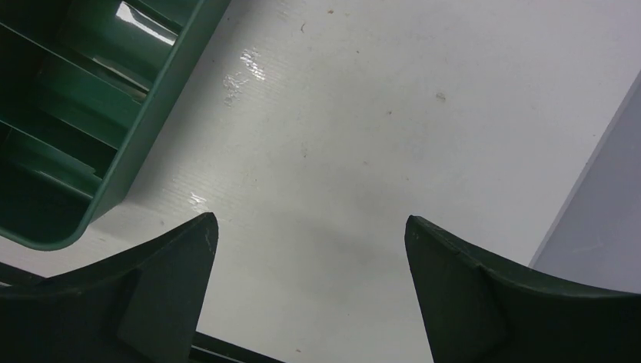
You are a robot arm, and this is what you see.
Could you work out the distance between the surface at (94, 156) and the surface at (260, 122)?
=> From the surface at (94, 156) to the surface at (260, 122) it is 5.8 inches.
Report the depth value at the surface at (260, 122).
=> The range from the camera to the surface at (260, 122) is 12.2 inches.
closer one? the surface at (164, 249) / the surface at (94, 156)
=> Between the surface at (164, 249) and the surface at (94, 156), the lens is nearest to the surface at (164, 249).
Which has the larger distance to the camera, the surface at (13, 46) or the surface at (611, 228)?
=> In terms of distance to the camera, between the surface at (13, 46) and the surface at (611, 228) the larger belongs to the surface at (611, 228).
